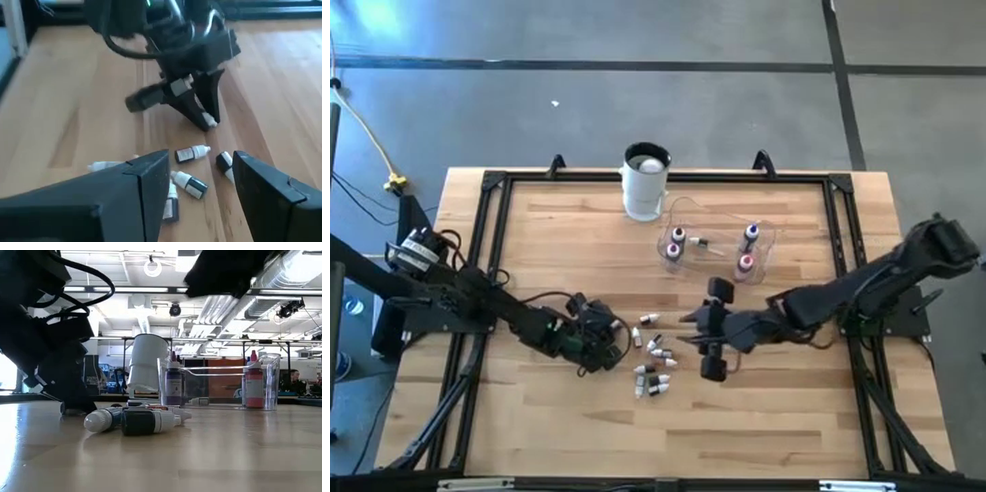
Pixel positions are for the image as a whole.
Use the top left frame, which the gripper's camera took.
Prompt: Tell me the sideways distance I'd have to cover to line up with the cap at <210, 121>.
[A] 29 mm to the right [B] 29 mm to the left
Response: [A] 29 mm to the right

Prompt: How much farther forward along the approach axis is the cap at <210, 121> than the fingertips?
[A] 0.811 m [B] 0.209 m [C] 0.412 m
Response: [B] 0.209 m

